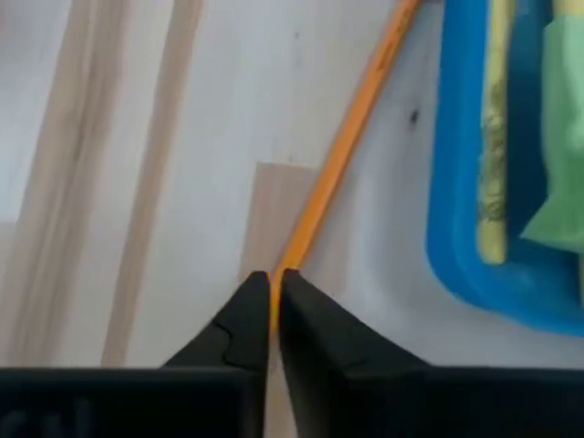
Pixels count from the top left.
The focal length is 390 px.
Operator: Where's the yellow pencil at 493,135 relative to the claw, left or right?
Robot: right
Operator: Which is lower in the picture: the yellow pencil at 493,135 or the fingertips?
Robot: the fingertips
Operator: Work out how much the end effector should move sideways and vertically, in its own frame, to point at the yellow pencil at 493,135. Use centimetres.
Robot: 7.4 to the right; 3.7 up
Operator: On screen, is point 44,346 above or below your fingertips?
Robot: below
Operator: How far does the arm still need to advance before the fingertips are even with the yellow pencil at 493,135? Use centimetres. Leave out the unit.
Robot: 3.5
